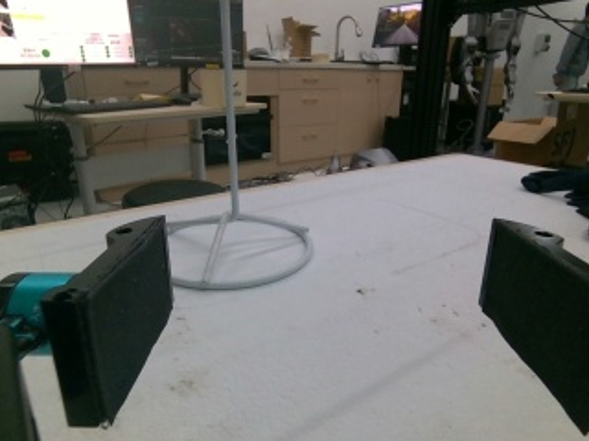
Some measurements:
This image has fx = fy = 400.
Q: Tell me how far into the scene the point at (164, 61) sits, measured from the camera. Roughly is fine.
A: Estimated at 178 centimetres.
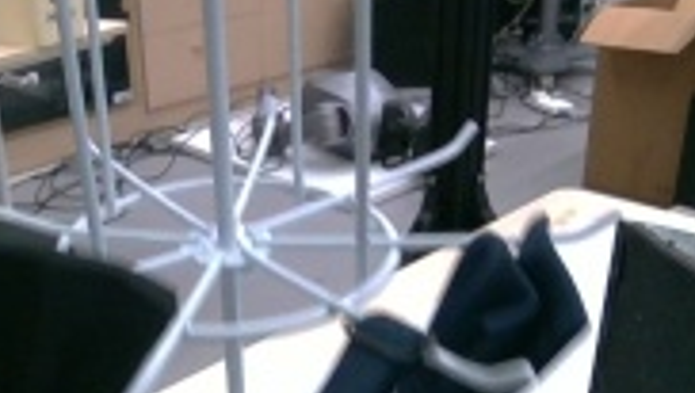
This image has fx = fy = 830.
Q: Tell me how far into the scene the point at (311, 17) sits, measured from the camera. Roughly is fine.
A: Estimated at 346 centimetres.
